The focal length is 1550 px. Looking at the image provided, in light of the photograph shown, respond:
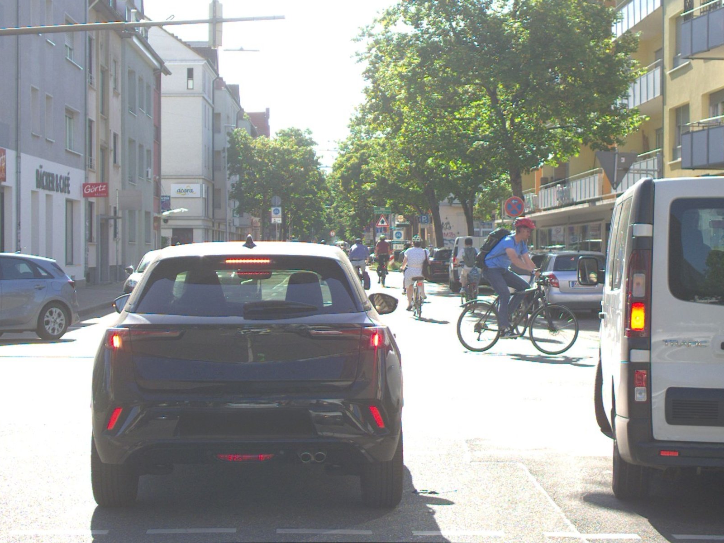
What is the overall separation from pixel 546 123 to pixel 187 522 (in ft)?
126

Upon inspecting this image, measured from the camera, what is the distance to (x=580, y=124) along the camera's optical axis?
159 ft

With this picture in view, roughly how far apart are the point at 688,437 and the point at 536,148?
36.9 meters

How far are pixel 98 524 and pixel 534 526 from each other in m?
2.40

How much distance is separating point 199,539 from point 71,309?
17.6 meters

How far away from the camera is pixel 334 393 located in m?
8.26

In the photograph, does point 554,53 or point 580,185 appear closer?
point 554,53

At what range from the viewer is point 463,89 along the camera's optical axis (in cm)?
4298

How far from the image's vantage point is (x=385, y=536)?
8.20 metres

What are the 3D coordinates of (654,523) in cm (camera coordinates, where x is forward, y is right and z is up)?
(871, 163, -140)

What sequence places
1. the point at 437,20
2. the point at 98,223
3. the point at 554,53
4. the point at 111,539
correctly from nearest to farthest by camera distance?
the point at 111,539 → the point at 554,53 → the point at 437,20 → the point at 98,223

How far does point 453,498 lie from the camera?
9.49 metres

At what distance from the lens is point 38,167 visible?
4102cm

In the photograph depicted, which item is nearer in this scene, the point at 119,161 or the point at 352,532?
the point at 352,532

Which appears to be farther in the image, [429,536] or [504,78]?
[504,78]

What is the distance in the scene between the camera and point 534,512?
8.92 metres

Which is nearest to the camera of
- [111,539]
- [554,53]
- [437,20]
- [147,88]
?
[111,539]

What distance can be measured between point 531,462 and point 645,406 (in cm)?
249

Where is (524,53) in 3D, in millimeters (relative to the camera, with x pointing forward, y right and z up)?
(40962, 4274, 5711)

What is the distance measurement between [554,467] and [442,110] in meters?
36.9

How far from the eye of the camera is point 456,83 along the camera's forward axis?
43056mm

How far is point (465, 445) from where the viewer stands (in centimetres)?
1181

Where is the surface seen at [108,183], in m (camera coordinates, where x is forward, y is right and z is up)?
(50.55, -8.29, 2.84)
